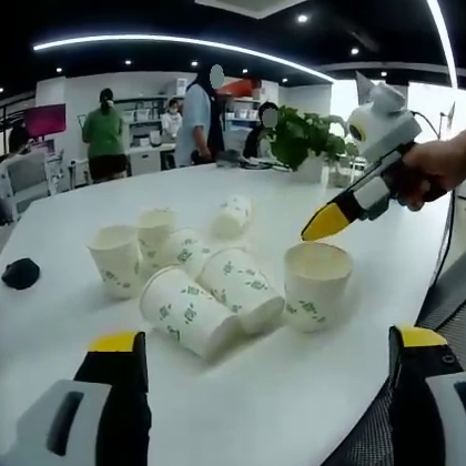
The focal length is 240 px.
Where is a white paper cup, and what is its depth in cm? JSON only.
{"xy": [318, 267], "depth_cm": 23.6}
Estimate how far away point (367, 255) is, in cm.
39.8
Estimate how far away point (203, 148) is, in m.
1.734
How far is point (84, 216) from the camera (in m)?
0.520
